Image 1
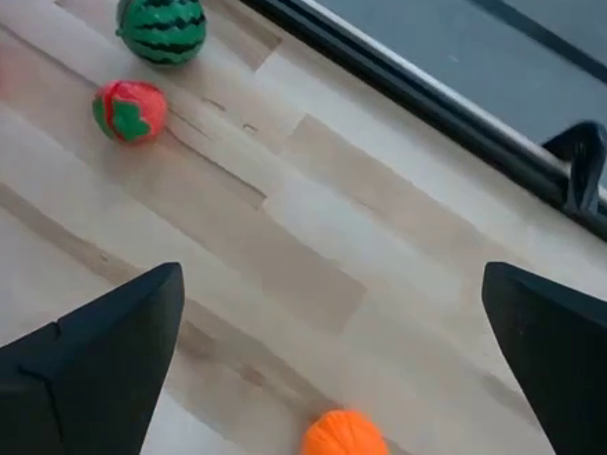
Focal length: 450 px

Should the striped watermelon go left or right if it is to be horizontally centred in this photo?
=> right
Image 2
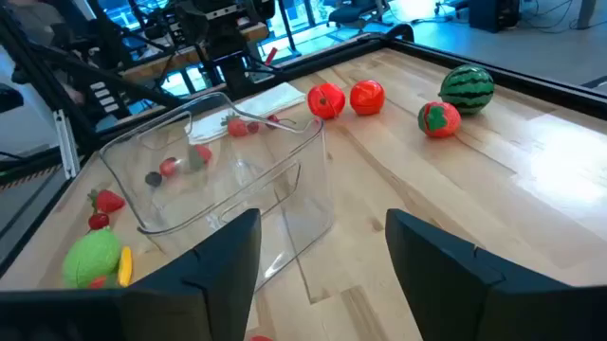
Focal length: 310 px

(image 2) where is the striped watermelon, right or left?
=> right
